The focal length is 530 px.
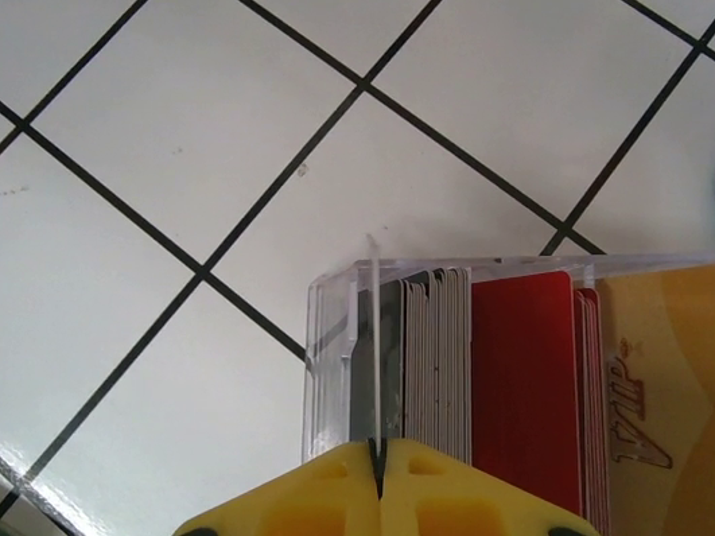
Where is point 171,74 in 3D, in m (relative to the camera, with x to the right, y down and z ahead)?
(-0.077, -0.080, 0.223)

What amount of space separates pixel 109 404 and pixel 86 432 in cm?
1.3

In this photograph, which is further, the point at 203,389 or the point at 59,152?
the point at 59,152

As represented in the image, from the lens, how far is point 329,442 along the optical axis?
191 millimetres

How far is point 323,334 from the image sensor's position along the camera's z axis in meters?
0.20

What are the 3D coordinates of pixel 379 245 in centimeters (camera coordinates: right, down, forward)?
(0.8, -0.9, 20.6)

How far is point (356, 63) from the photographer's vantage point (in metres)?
0.22

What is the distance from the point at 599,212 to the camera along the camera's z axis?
0.674ft

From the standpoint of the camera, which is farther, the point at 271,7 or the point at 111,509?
the point at 271,7

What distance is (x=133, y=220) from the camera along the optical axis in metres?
0.21

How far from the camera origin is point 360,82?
0.22 meters

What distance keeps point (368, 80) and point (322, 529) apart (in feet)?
0.61

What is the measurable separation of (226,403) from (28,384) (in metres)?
0.08

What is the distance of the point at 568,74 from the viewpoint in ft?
0.71

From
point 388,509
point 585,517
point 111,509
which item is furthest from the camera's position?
point 111,509

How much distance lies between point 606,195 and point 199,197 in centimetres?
16.0

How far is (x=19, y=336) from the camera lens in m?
0.20

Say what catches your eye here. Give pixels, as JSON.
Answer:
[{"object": "thin whitish card", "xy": [375, 340]}]
